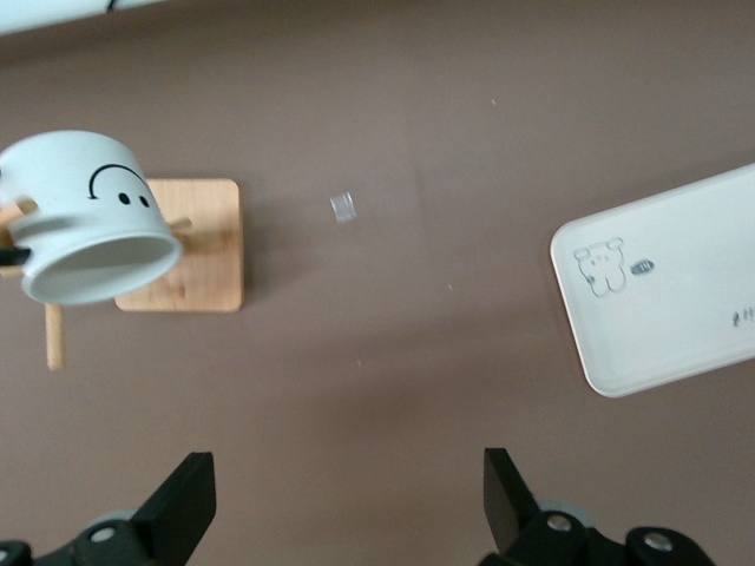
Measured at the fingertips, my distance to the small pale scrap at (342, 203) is 42.4cm.
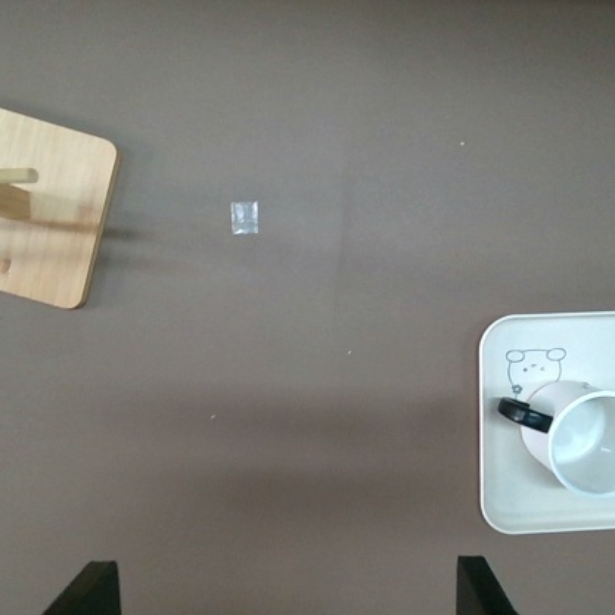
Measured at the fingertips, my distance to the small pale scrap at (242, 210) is 42.7cm.
